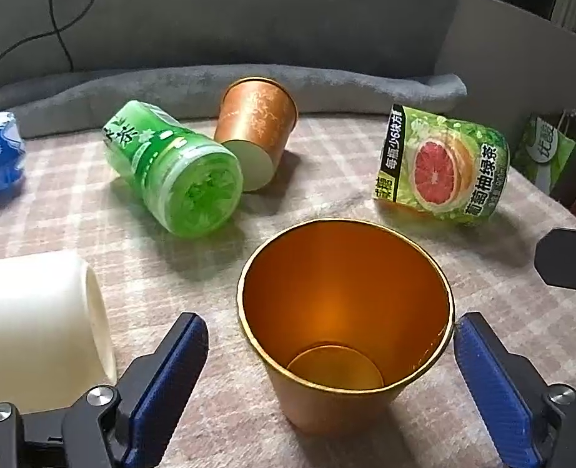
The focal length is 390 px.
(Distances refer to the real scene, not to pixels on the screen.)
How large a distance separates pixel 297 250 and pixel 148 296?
0.111 m

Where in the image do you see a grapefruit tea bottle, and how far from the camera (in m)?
[442, 175], 0.253 m

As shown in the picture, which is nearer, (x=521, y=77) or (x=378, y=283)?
(x=378, y=283)

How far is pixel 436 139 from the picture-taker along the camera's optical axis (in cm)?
25.3

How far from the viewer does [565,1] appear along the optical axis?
48.35 inches

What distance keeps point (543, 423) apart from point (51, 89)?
1.475 ft

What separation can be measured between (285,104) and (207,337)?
0.238 metres

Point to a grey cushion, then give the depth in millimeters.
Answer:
[152,12], 338 millimeters

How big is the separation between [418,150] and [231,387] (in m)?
0.195

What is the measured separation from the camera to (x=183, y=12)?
0.350 m

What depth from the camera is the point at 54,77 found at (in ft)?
1.099

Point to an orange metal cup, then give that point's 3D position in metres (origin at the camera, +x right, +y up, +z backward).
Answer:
[345, 331], at (0.028, -0.048, -0.184)

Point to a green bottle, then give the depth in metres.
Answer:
[173,169], 0.217 metres

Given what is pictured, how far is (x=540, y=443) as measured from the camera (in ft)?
0.195

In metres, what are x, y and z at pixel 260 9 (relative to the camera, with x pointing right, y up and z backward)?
(-0.036, 0.246, -0.374)

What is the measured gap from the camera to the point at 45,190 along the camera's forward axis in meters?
0.278

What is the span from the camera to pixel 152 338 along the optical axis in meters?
0.193

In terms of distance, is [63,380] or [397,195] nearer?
[63,380]

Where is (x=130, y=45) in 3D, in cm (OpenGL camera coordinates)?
(-17.5, 19.7, -35.3)

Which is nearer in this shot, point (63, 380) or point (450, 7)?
point (63, 380)

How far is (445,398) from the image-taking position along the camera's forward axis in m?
0.178

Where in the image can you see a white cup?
[2,331]
